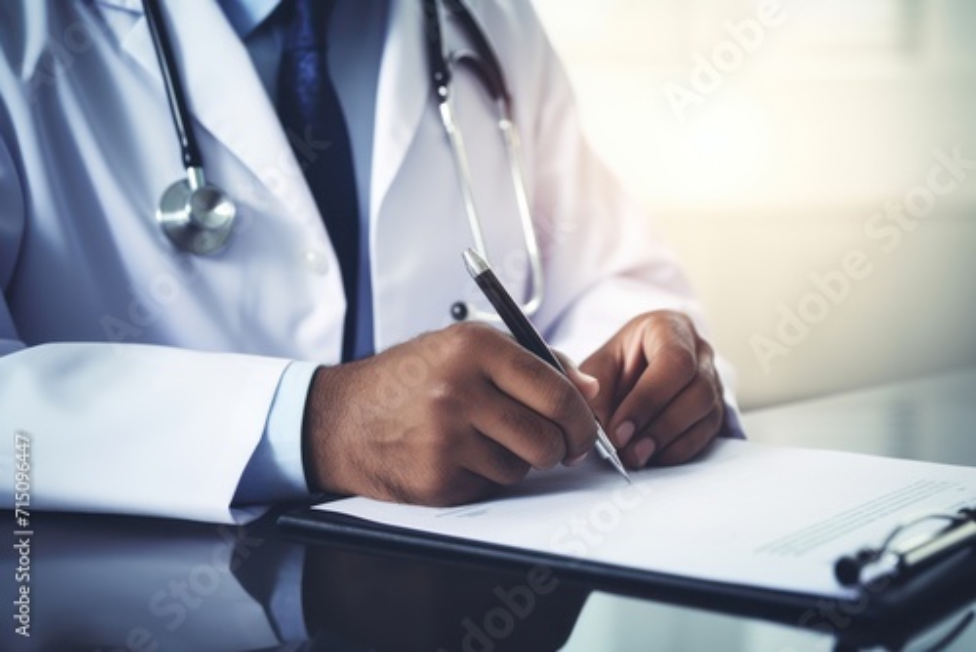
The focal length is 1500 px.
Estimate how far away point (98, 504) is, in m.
0.651
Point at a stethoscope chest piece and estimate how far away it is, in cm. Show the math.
Position in the image: (196, 215)
Edge pixels: (176, 182), (217, 248)
Size in the image = √((217 − 176)² + (248 − 182)²) = 78 px
Actual size ≈ 4.1 cm
Depth = focal length × actual size ÷ size in the image = 1500 × 4.1 ÷ 78 = 78.8 cm
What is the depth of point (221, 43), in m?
0.832
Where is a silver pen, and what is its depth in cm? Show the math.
Position in the image: (528, 336)
Edge pixels: (465, 250), (629, 481)
Size in the image = √((629 − 465)² + (481 − 250)²) = 283 px
Actual size ≈ 12.1 cm
Depth = focal length × actual size ÷ size in the image = 1500 × 12.1 ÷ 283 = 64.1 cm
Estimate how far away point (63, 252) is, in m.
0.792
